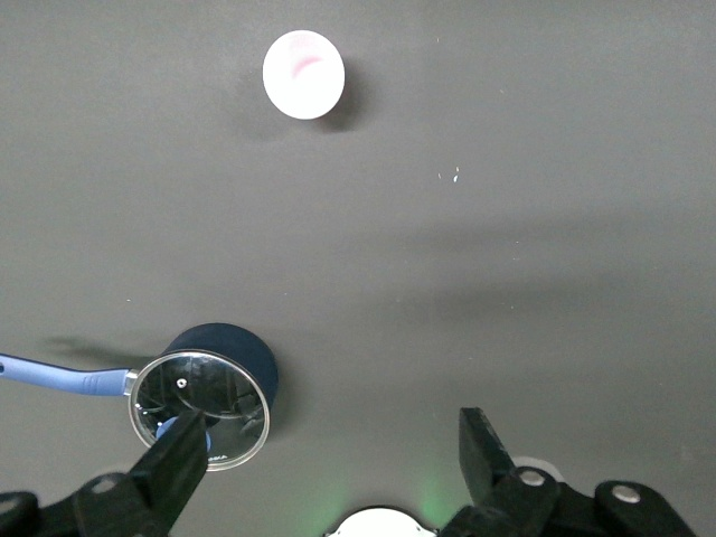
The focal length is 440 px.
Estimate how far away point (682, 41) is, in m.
0.454
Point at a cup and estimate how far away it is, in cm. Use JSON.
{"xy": [302, 75], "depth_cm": 47.3}
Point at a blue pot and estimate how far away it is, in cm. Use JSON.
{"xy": [212, 379], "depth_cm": 52.9}
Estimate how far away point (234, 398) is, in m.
0.546
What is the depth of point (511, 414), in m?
0.614
